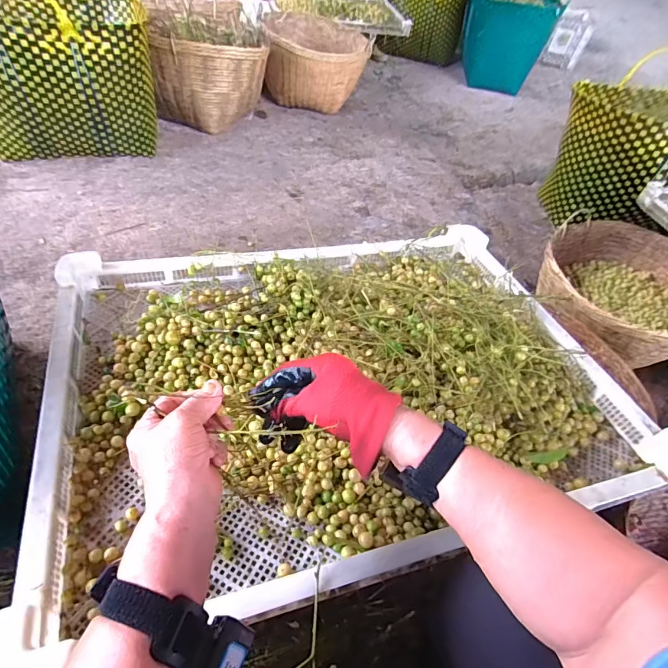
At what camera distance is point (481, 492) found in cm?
31.0

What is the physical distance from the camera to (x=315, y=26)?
2.458 metres

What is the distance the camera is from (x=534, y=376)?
0.633 meters

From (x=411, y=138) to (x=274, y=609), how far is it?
8.168 feet

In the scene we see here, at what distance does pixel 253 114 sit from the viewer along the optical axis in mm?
2337

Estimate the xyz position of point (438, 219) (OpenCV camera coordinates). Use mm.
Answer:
(440, -473, 1813)

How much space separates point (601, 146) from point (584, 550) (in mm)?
1794

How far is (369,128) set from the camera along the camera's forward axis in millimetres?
2316

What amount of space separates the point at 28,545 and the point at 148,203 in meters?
1.438

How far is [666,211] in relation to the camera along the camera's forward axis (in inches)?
51.00

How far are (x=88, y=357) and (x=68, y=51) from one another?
1334mm

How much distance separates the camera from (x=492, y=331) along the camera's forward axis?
0.655 metres

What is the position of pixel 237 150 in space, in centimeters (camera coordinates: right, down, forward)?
(-44.9, -83.6, 196.8)

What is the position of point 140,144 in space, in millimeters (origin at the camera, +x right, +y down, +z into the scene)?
(-806, -777, 1754)

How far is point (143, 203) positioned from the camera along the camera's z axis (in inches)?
61.68

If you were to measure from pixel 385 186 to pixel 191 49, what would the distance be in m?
0.947

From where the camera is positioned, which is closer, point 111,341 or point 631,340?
point 111,341

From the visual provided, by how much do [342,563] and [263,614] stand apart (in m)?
0.096

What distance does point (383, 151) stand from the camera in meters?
2.164

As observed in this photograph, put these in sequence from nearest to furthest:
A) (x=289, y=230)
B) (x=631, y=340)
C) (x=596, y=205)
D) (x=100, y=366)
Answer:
(x=100, y=366), (x=631, y=340), (x=289, y=230), (x=596, y=205)

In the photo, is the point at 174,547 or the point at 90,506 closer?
the point at 174,547

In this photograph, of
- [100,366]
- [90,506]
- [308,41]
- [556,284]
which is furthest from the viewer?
[308,41]

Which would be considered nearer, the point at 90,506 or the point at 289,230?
the point at 90,506
